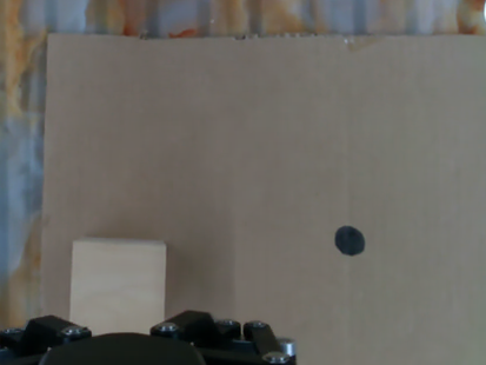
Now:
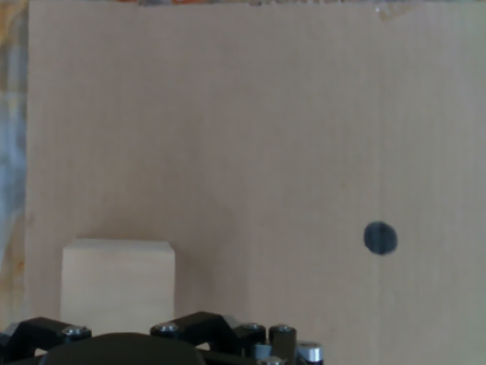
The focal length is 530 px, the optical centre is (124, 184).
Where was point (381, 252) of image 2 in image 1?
[351, 253]
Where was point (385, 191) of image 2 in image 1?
[353, 199]
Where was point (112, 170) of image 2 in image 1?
[116, 178]
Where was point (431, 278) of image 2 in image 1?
[394, 275]
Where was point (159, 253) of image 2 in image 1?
[154, 249]
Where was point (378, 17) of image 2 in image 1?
[346, 48]
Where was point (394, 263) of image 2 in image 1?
[362, 264]
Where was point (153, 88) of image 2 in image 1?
[152, 109]
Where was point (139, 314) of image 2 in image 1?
[136, 298]
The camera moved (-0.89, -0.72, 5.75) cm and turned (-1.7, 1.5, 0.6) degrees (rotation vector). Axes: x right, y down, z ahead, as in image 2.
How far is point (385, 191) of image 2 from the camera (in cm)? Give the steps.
In image 1: (353, 199)
Lens distortion: small
Corrected for the turn = (353, 199) rotated by (1.7, -1.5, -0.6) degrees = (337, 181)
Parallax in x = 337 - 385 = -48 px
Pixels from centre = 337 - 124 = 213 px
Depth = (focal length × move right - pixels from centre × move ahead) / parallax = (530 × (-0.89) - 213 × 5.75) / (-48) = (-471.7 - 1224.75) / (-48) = -1696.45 / (-48) = 35.3 cm
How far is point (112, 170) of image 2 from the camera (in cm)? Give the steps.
In image 1: (116, 178)
Lens distortion: small
Corrected for the turn = (116, 178) rotated by (1.7, -1.5, -0.6) degrees = (102, 162)
Parallax in x = 102 - 112 = -10 px
Pixels from centre = 102 - 124 = -22 px
Depth = (focal length × move right - pixels from centre × move ahead) / parallax = (530 × (-0.89) - (-22) × 5.75) / (-10) = (-471.7 - (-126.5)) / (-10) = -345.2 / (-10) = 34.5 cm
